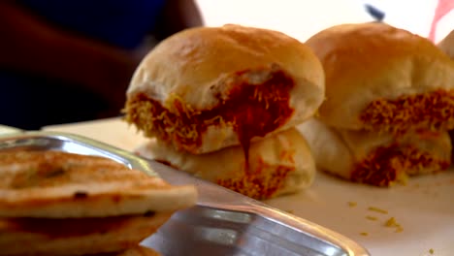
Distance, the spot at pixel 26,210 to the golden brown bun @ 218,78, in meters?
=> 0.152 meters or so.
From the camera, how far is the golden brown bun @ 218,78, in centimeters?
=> I'd estimate 43.1 centimeters.
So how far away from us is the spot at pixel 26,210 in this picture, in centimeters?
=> About 29.9 centimeters from the camera.
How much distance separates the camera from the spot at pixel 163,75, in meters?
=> I'd estimate 0.450 meters.
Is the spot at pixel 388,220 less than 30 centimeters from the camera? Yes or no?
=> no
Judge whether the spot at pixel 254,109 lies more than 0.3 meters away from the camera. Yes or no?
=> yes
